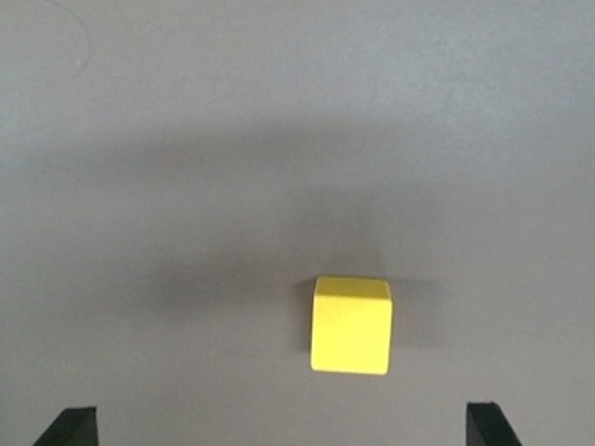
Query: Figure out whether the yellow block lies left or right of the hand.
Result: right
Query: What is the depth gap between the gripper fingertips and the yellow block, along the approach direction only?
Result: 22.6 cm
